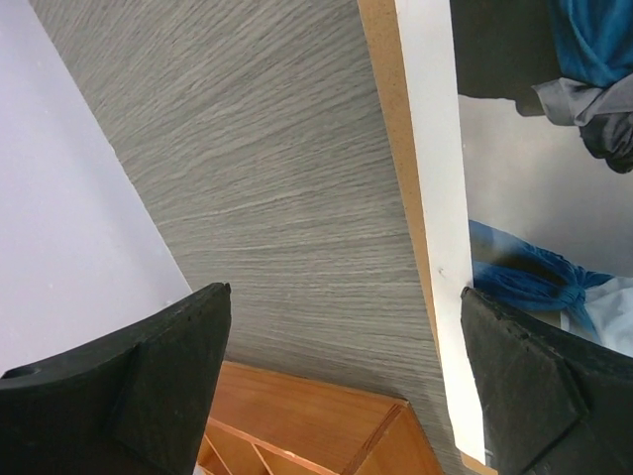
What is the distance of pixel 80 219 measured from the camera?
0.356 meters

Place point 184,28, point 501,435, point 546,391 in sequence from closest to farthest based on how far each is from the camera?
1. point 546,391
2. point 501,435
3. point 184,28

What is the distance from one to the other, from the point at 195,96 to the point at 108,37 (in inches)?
2.76

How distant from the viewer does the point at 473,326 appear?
0.134 meters

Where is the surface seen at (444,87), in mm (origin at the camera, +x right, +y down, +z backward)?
(36, -42, -118)

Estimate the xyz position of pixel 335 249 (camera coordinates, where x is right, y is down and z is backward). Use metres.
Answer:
(0.009, 0.005, -0.193)

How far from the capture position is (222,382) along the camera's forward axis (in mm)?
324

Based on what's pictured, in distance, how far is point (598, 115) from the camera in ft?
0.308

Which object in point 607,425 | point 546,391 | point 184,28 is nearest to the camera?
point 607,425

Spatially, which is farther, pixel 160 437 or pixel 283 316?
pixel 283 316

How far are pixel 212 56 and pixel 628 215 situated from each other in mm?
165

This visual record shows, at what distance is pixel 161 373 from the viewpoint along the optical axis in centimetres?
9.9

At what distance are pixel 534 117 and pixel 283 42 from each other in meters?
0.093

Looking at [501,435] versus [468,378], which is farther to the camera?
[468,378]

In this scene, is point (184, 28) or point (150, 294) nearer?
point (184, 28)

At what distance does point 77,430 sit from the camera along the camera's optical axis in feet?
0.229

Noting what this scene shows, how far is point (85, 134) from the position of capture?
1.173ft

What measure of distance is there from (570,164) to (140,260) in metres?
0.358

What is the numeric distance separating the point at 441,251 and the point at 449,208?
0.68 inches

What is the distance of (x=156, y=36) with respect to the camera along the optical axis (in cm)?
20.6

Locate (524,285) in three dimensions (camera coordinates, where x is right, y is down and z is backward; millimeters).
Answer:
(65, 15, -129)

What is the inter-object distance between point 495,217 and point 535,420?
59mm

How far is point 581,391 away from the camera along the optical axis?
69 mm
